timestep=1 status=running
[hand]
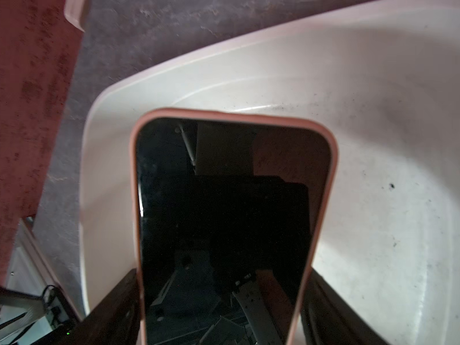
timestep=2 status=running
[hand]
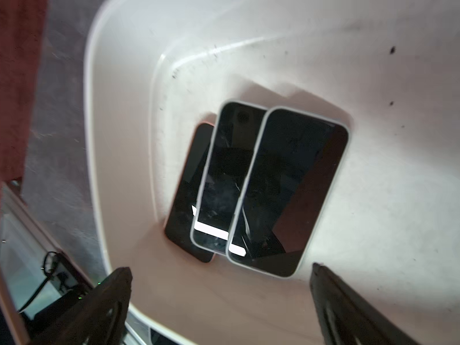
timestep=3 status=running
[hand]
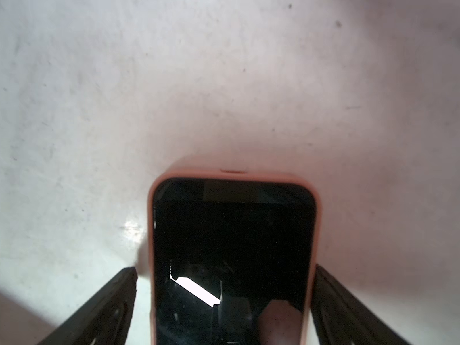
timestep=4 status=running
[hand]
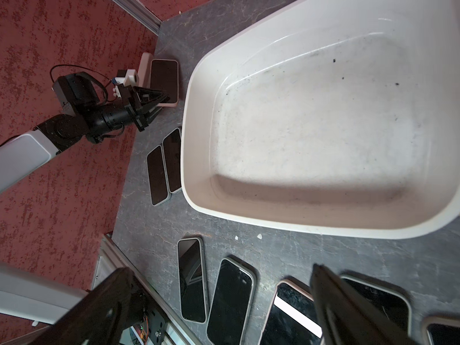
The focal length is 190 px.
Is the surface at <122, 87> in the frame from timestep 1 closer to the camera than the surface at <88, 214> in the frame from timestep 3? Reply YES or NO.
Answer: NO.
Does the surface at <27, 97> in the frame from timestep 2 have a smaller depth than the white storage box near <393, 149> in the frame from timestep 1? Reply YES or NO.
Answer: NO.
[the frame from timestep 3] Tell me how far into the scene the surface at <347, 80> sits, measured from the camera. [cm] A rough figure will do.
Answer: 8 cm.
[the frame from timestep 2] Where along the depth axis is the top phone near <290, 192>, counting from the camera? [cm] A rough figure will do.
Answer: 19 cm.
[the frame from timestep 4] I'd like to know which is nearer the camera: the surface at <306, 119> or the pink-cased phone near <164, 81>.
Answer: The surface at <306, 119>.
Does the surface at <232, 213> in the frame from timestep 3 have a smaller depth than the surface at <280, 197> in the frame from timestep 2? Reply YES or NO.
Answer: YES.
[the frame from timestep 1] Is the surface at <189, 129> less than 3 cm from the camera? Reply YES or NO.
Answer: NO.
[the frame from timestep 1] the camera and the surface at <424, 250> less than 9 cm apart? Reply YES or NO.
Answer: NO.
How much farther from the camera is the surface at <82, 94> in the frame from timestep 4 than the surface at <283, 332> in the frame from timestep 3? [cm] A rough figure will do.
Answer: 32 cm.
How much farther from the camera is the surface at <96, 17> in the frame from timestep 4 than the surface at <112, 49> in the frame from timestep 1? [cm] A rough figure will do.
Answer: 23 cm.
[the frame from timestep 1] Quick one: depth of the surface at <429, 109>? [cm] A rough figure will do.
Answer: 16 cm.
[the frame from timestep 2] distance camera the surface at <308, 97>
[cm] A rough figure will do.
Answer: 19 cm.
